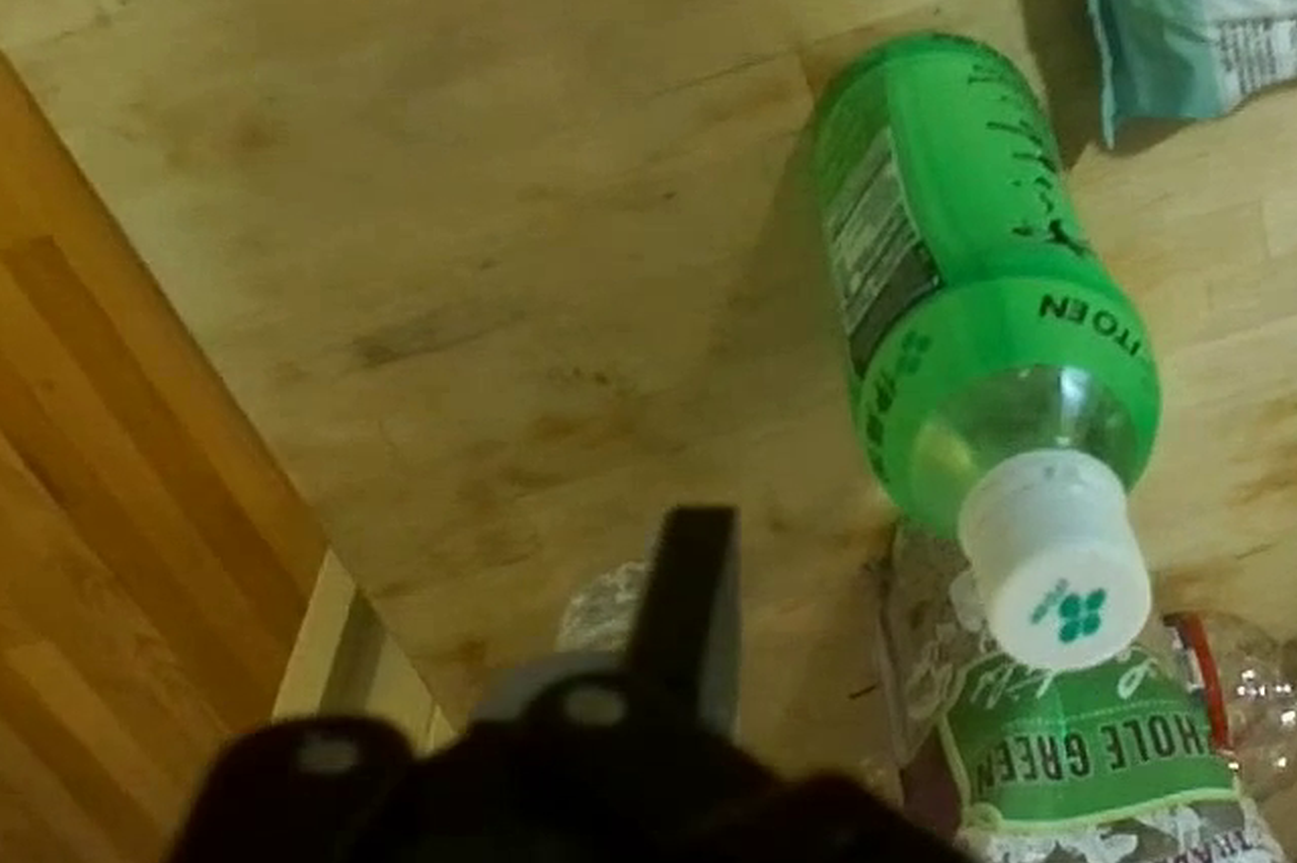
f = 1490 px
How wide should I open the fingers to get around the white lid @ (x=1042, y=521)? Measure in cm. Around 2.9cm across.
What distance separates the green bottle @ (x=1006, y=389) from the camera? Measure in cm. Estimated at 28.6cm.
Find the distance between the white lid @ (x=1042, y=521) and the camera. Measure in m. About 0.263m.
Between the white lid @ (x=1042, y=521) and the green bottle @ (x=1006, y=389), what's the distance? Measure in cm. Looks like 3.3cm.
